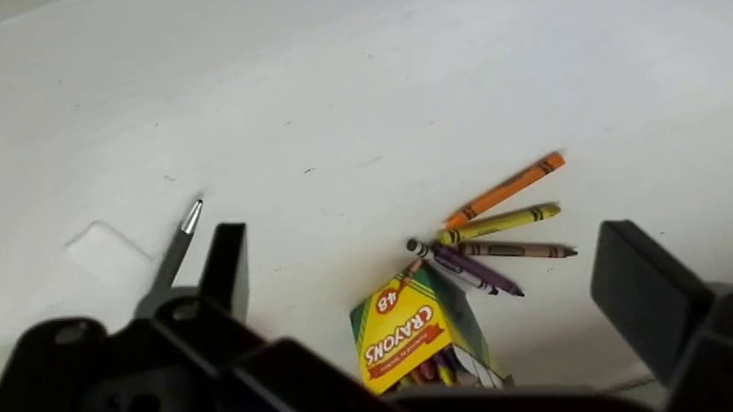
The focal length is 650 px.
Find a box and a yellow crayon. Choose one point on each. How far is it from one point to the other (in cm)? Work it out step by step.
Box: pixel (414, 321), depth ≈ 43.8 cm
Yellow crayon: pixel (540, 213), depth ≈ 45.6 cm
Offset in the image plane ≈ 11.6 cm
Depth offset = 45.6 - 43.8 = 1.8 cm
Distance = sqrt(offset in the image plane^2 + depth offset^2) = sqrt(11.6^2 + 1.8^2) = 11.7 cm
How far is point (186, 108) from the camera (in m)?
0.399
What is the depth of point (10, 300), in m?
0.460
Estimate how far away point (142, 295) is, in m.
0.467
